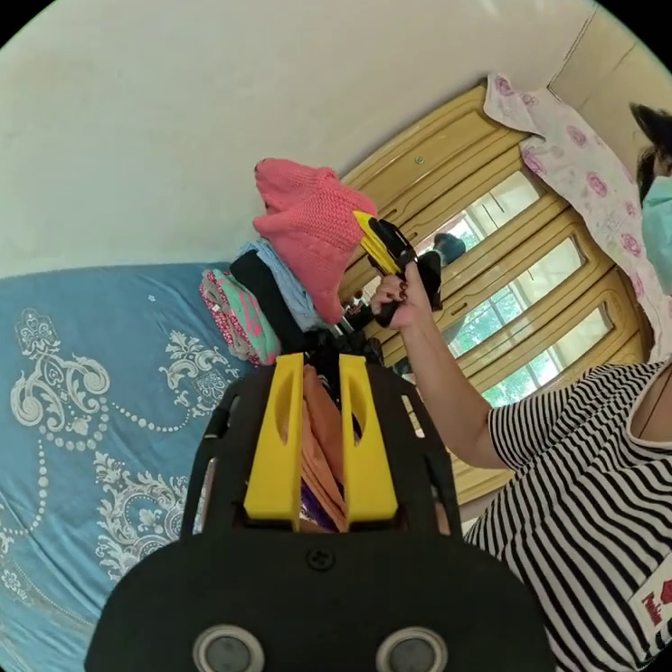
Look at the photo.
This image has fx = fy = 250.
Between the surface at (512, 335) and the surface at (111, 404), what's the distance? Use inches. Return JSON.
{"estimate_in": 62.5}
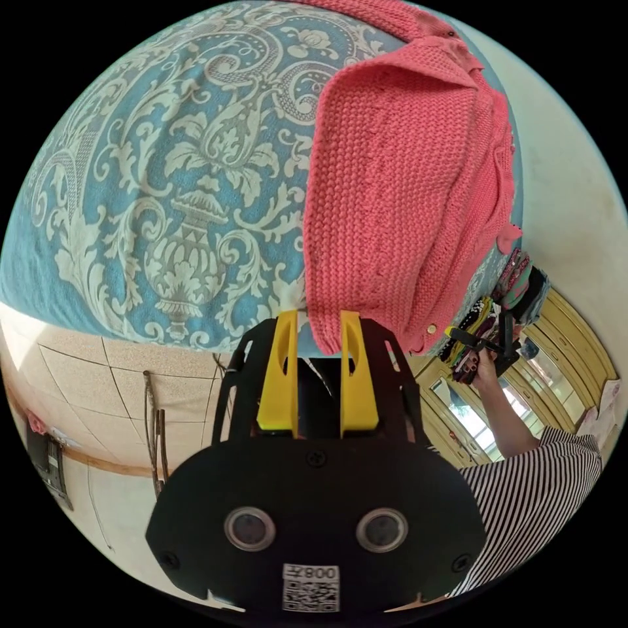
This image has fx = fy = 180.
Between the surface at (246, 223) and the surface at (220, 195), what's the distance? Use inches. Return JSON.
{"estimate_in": 1.2}
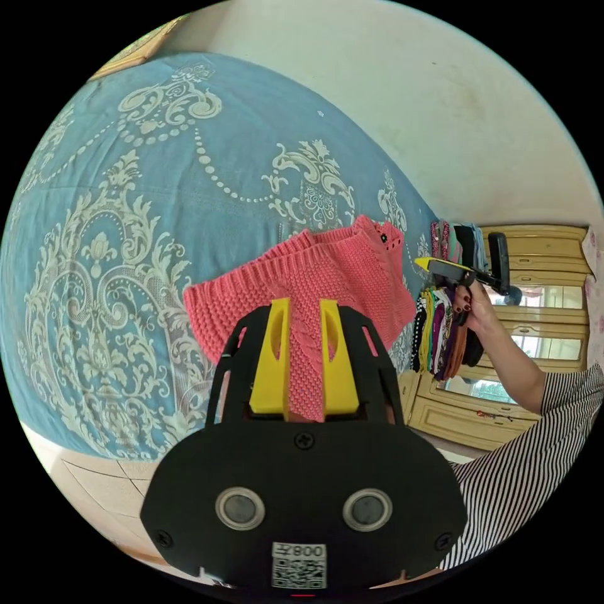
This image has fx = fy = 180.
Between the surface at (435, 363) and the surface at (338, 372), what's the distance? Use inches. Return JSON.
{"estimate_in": 32.8}
